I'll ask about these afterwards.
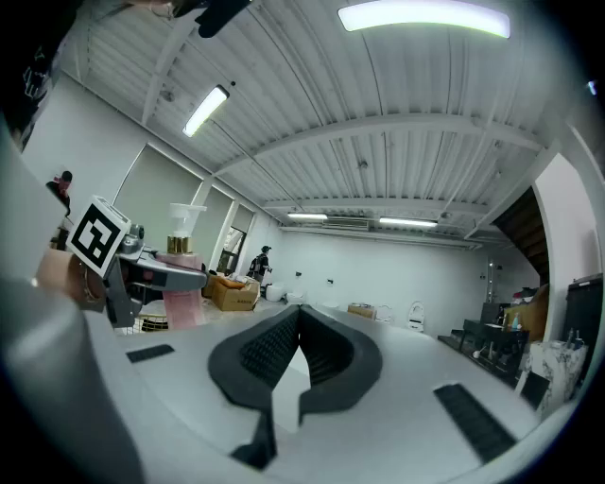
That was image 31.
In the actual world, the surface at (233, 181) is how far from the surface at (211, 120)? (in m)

1.84 metres.

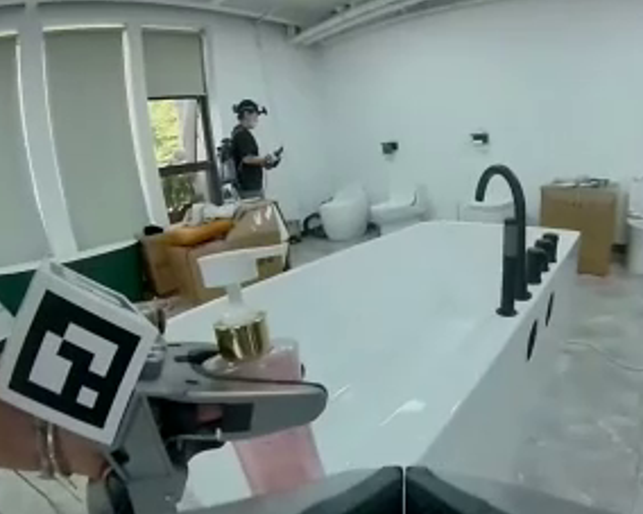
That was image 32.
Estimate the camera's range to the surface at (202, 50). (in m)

3.50 metres.

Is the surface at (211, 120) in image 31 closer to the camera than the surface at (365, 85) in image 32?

Yes.

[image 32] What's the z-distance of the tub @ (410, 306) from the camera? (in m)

1.43 metres.

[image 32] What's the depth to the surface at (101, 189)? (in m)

3.10 metres.

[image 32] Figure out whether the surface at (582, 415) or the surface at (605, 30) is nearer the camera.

The surface at (582, 415).

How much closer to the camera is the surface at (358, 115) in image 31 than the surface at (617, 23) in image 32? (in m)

0.67 metres.

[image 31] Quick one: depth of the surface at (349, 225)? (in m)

3.56 metres.

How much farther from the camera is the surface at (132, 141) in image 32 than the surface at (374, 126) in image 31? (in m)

2.10 metres.

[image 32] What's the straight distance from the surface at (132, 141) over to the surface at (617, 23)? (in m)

4.41 metres.

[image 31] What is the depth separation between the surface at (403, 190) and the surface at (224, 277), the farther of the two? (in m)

0.50 metres.

